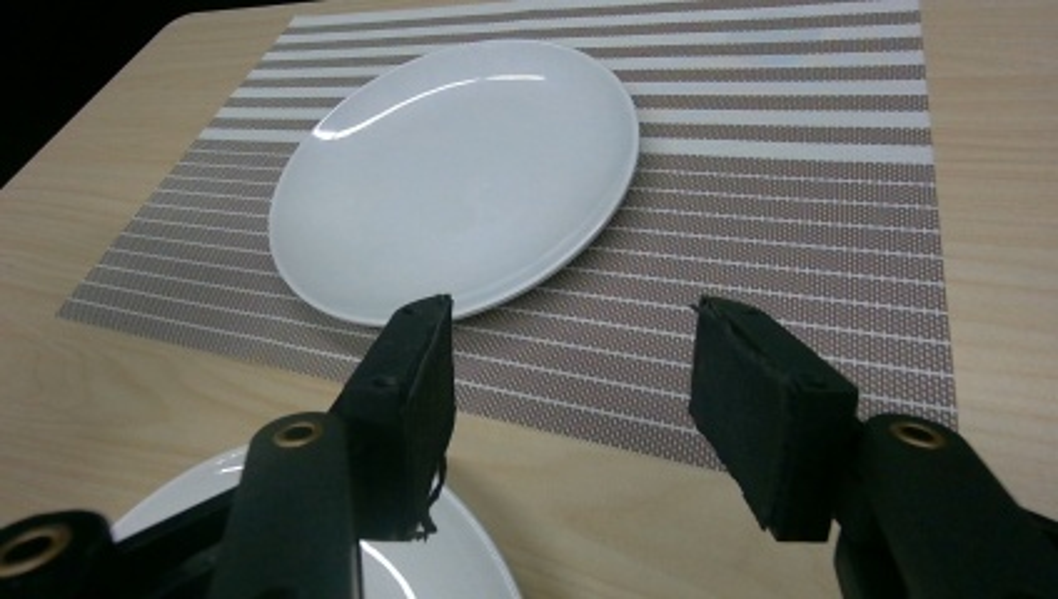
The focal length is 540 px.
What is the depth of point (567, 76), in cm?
30.8
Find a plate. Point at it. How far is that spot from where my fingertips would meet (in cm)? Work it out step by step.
Where the fingertips would meet: pixel (571, 330), depth ≈ 11.2 cm
Plate: pixel (457, 178), depth ≈ 29.8 cm
Forward = object depth − fingertip depth = 29.8 − 11.2 = 18.6 cm
Right of the fingertips ≈ -4.7 cm
Down from the fingertips ≈ -7.3 cm
Distance = √(forward² + right² + down²) = √(18.6² + (-4.7)² + (-7.3)²) = 20.5 cm
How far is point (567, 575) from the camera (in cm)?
18.1
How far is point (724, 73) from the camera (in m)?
0.296
